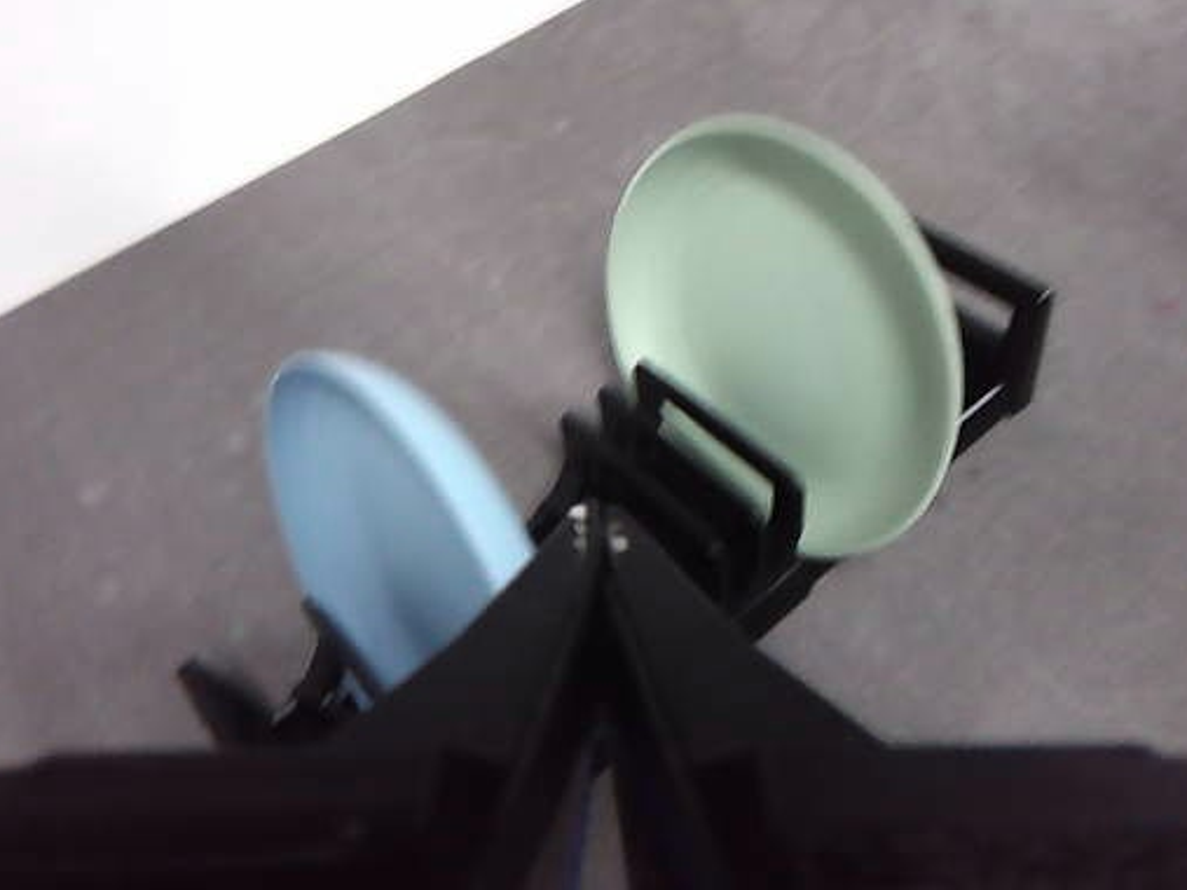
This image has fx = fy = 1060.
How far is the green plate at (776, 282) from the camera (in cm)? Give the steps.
Real size ~ 18.6 cm
Edges: (643, 166), (942, 469)
Size in the image = sqrt((942 - 643)**2 + (469 - 166)**2) = 426 px
Distance = focal length * real size / size in the image = 1060 * 18.6 / 426 = 46.3 cm
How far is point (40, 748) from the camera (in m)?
0.49
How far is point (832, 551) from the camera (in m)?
0.46
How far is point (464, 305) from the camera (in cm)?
66.1
